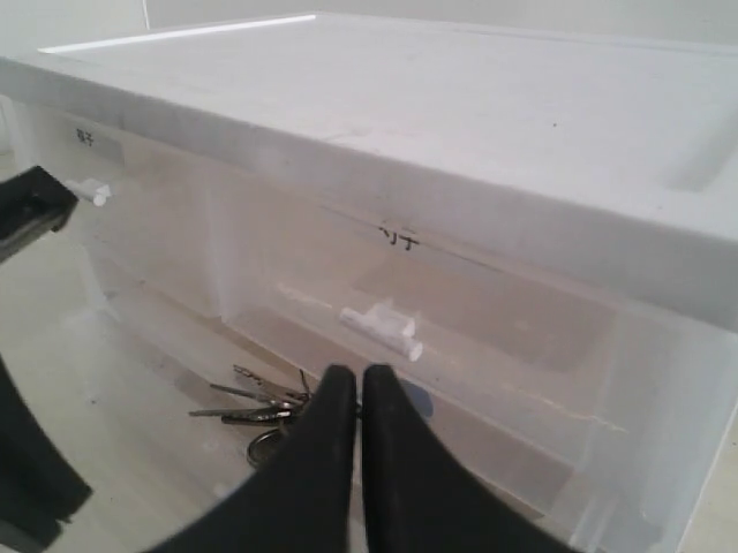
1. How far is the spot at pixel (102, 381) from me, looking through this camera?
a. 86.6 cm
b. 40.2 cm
b
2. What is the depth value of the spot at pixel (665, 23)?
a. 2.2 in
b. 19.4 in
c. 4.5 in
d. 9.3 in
b
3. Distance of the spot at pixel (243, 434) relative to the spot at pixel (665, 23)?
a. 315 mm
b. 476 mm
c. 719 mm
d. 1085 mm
b
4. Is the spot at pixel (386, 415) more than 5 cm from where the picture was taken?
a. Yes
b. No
a
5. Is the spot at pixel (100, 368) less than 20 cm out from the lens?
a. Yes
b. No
b
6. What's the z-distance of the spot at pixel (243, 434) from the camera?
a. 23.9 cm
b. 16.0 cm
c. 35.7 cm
c
